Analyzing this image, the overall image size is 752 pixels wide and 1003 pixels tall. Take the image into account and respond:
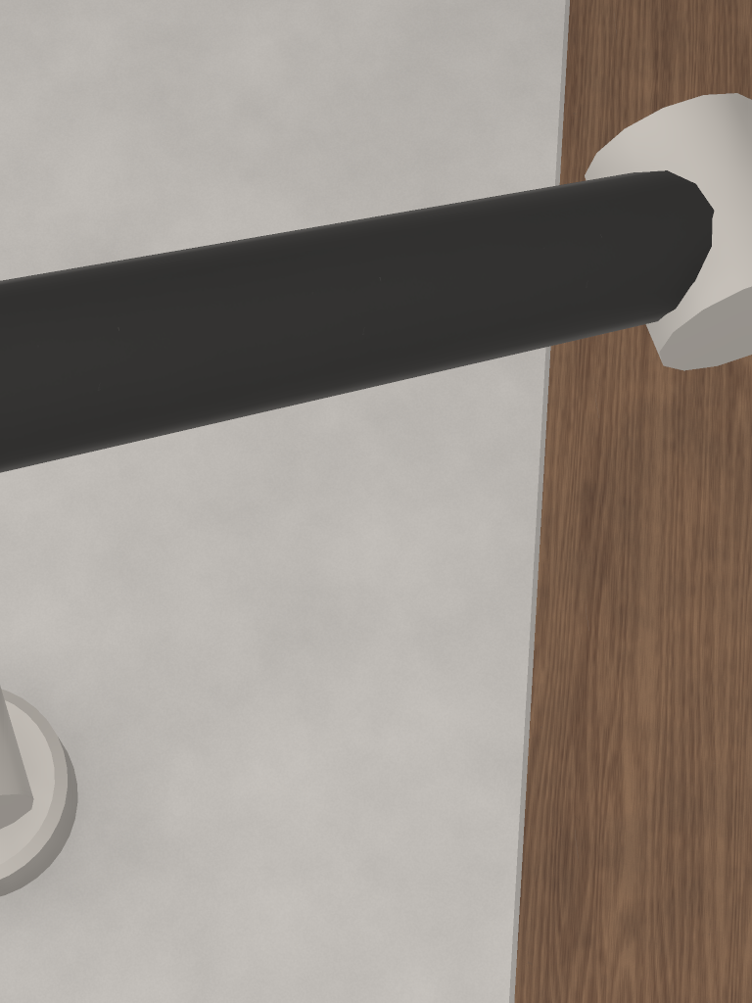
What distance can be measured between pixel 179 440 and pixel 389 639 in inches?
4.52

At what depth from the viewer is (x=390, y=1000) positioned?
0.768 meters

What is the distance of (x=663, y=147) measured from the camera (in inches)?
24.23

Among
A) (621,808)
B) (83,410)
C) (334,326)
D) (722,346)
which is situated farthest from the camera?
(621,808)

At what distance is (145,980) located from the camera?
2.527 ft

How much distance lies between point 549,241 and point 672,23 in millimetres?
1355

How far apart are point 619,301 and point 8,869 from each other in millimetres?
313

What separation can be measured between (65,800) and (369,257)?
0.299m

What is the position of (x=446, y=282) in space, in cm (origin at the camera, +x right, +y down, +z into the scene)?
(1.8, -5.6, 54.7)

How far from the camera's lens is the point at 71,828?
78.5 cm

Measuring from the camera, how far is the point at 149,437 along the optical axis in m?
0.515

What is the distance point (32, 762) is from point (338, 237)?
29.5cm

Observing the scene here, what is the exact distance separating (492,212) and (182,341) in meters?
0.109

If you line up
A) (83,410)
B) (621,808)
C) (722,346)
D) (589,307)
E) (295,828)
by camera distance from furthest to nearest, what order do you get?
1. (621,808)
2. (295,828)
3. (722,346)
4. (589,307)
5. (83,410)

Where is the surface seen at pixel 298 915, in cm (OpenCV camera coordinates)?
(-2.8, 15.0, 77.8)

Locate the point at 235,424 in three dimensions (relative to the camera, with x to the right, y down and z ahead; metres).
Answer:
(-0.055, -0.030, 0.842)

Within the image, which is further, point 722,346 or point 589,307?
point 722,346

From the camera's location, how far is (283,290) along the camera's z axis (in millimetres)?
518

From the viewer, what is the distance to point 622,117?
1831 mm

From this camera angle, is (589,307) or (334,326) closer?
(334,326)

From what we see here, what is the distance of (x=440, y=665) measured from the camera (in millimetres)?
809

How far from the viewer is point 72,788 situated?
0.777 metres
